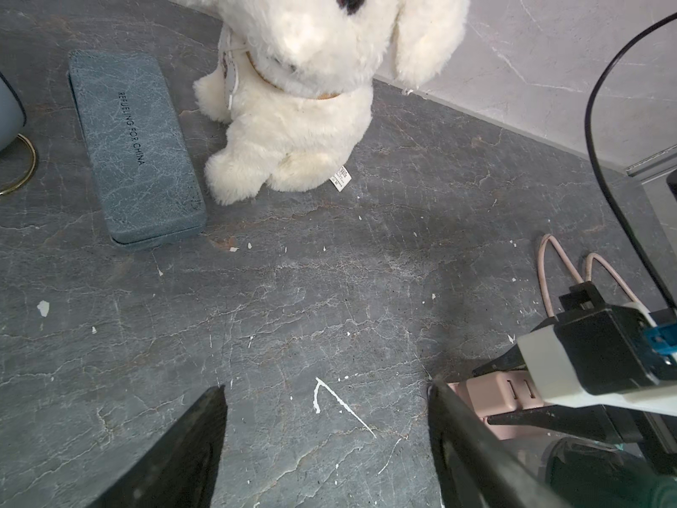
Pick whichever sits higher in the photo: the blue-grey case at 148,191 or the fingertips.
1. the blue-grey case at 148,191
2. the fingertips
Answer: 1. the blue-grey case at 148,191
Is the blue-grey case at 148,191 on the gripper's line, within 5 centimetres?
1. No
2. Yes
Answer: 1. No
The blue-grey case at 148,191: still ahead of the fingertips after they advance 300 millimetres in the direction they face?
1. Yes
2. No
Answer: 2. No
